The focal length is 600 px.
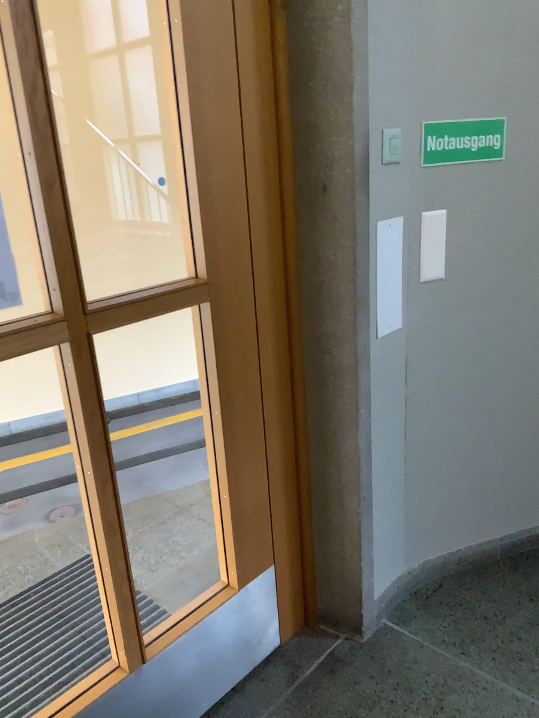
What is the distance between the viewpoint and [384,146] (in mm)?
1615

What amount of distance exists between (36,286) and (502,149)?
55.4 inches

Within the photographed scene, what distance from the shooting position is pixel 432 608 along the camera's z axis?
2014 millimetres

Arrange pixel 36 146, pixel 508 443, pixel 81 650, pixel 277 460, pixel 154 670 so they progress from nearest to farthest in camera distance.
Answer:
pixel 36 146 < pixel 154 670 < pixel 277 460 < pixel 81 650 < pixel 508 443

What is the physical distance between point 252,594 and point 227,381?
0.69m

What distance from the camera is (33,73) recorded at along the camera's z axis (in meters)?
1.05

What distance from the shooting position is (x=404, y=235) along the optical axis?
174 centimetres

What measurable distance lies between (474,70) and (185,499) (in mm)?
2051

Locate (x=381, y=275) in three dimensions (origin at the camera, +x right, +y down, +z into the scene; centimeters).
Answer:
(33, -22, 173)

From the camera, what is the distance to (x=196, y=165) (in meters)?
1.35

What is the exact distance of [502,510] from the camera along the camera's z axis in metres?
2.25

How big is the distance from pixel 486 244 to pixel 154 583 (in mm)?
1645

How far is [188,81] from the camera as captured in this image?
1.28m

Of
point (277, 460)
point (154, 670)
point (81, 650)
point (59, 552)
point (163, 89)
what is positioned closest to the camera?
point (163, 89)

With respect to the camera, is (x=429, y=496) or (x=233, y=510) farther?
(x=429, y=496)

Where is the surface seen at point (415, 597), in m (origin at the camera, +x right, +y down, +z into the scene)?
(0.51, 0.85, 2.06)

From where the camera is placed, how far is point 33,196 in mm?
1108

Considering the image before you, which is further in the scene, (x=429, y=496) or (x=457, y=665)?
(x=429, y=496)

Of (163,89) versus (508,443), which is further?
(508,443)

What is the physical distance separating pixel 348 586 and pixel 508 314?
3.37ft

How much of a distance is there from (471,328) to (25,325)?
1.39m

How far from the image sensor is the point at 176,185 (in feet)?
4.39

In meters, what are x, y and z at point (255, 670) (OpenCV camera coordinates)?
(-0.04, 0.98, 1.84)
